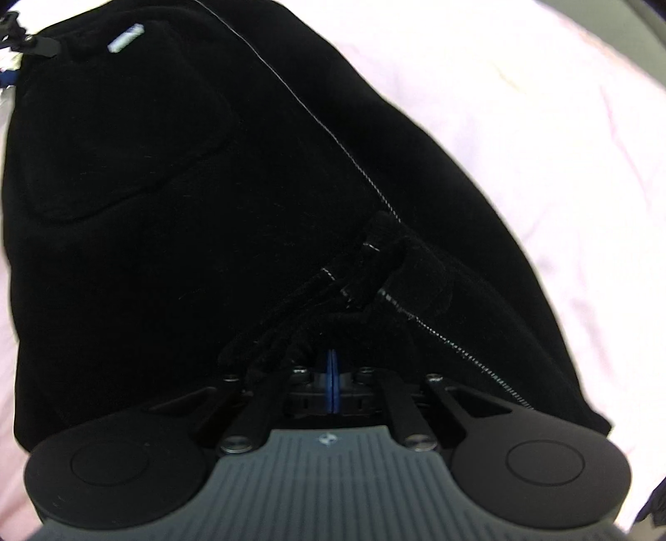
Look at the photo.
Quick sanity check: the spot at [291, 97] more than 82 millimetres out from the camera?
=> Yep.
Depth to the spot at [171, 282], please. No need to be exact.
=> 124 millimetres.
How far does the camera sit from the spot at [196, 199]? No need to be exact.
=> 145 millimetres.
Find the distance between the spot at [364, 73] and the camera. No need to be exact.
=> 194 millimetres.
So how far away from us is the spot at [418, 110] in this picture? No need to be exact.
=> 197 millimetres.
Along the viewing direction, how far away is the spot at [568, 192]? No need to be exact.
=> 220 millimetres.
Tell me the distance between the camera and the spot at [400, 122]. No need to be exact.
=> 184 millimetres.
